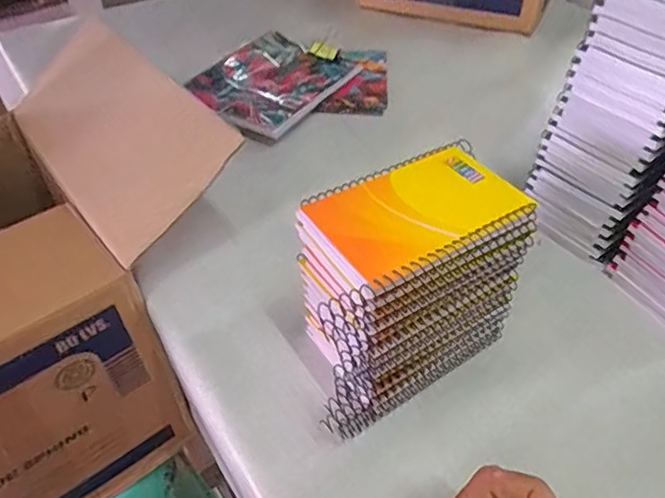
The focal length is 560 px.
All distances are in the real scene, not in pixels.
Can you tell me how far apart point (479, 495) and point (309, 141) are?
419mm

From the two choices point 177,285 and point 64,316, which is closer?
point 64,316

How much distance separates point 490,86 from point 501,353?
1.299ft

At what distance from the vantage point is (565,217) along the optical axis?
19.90 inches

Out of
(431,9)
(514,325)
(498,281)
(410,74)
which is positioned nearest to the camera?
(498,281)

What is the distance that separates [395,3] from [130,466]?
26.87 inches

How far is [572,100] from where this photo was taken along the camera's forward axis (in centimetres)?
45.4

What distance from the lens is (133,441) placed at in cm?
56.7

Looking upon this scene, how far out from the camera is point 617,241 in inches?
18.69

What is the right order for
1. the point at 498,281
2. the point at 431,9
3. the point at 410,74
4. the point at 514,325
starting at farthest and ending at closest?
1. the point at 431,9
2. the point at 410,74
3. the point at 514,325
4. the point at 498,281

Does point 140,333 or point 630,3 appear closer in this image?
point 630,3

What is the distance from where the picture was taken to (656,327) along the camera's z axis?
1.492 feet

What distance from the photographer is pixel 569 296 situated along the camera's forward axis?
0.471m

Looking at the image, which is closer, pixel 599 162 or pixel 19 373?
pixel 19 373

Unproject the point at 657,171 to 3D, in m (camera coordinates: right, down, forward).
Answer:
(0.247, -0.059, 0.428)

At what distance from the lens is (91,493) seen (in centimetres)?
56.9

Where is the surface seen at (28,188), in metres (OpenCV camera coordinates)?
(-0.380, -0.076, 0.703)

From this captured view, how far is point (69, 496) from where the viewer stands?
54.9 cm

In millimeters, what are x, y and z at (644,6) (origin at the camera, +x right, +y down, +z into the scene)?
(215, -167, 387)

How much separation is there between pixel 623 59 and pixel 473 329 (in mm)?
226

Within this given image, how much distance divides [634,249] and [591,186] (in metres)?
0.062

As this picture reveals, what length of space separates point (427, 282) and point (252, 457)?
0.170 m

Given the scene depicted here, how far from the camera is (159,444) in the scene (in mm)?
602
